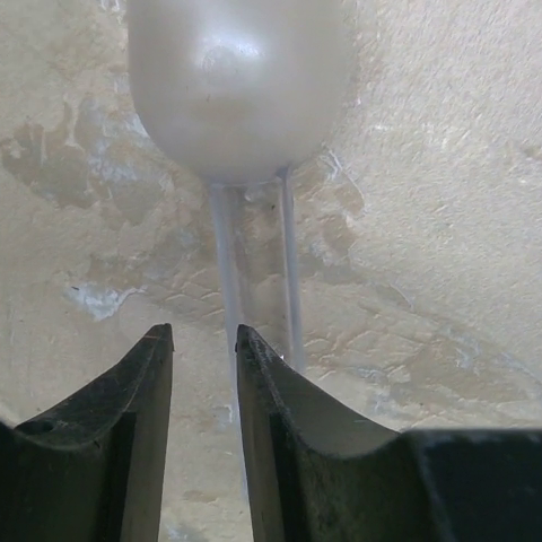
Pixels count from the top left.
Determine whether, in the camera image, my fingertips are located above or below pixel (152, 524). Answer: above
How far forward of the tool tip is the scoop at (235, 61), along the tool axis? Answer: 36 mm
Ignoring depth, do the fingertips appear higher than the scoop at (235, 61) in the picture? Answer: no
